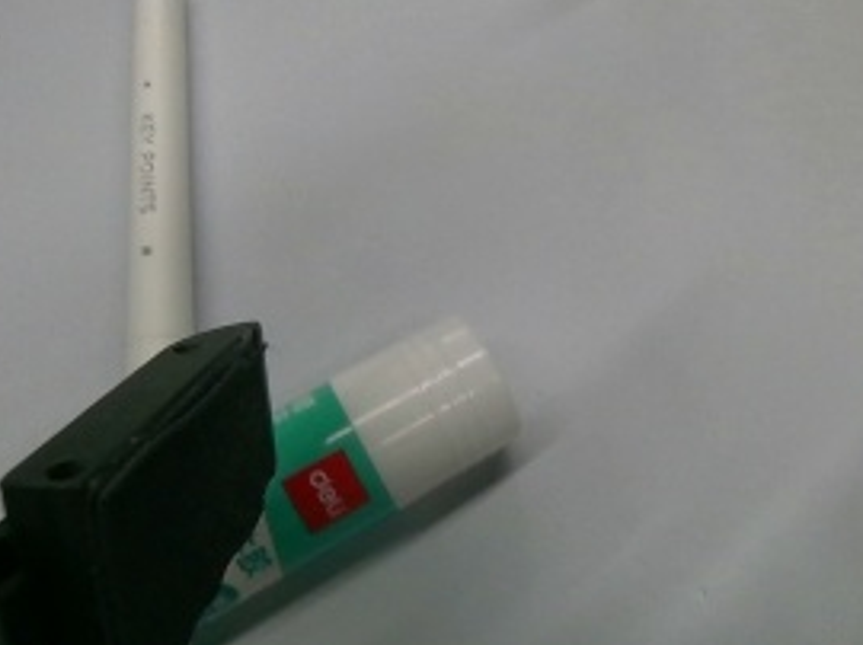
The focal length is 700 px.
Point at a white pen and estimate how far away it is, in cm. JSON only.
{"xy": [158, 167], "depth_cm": 15.3}
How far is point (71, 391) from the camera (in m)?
0.14
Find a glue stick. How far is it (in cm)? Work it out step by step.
Position in the image: (385, 439)
Edge pixels: (294, 400), (372, 524)
Size in pixels = √((372 - 294)² + (524 - 400)²) = 146 px
True size ≈ 2.4 cm
Depth = focal length × true size / size in pixels = 700 × 2.4 / 146 = 11.5 cm
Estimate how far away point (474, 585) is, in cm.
12.4
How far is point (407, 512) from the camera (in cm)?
13.0
